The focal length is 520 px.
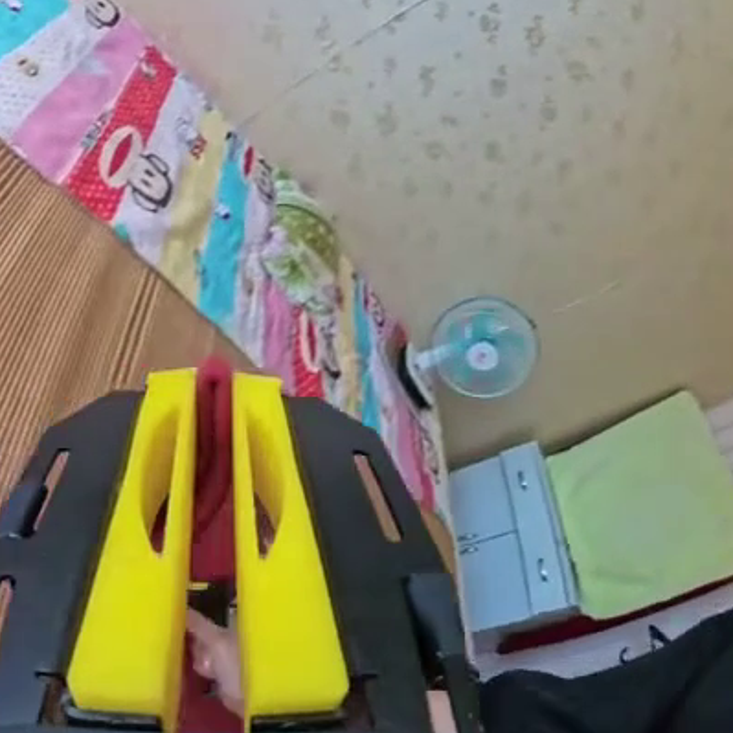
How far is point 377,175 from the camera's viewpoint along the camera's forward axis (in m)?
1.66

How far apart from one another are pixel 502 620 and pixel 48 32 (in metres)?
2.81

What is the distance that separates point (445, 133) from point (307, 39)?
0.52 meters

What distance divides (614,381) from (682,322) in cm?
45.9

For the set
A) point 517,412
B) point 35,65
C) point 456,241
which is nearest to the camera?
point 35,65

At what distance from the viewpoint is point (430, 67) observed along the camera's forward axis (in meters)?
1.41

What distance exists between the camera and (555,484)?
9.118 ft

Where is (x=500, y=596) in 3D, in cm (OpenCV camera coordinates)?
(70.7, 110.6, 242.5)

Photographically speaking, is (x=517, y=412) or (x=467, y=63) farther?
(x=517, y=412)

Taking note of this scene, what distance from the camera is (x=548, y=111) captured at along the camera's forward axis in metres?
1.55

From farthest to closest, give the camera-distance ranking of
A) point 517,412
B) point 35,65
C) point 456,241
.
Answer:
point 517,412 → point 456,241 → point 35,65

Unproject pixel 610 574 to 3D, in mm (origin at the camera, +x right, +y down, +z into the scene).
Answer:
(1297, 1016, 2445)

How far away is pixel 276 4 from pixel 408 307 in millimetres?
1234

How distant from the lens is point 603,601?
95.05 inches

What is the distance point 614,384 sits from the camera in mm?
2606

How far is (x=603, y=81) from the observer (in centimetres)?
148.3

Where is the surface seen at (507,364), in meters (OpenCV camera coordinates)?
(0.518, -0.008, 1.890)

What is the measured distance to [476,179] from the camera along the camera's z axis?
1717 millimetres

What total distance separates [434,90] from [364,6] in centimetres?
33.1

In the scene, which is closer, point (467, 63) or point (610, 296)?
point (467, 63)

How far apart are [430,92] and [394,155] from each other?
0.23 m

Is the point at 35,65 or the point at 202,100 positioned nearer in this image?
the point at 35,65

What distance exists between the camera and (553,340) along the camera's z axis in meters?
2.33
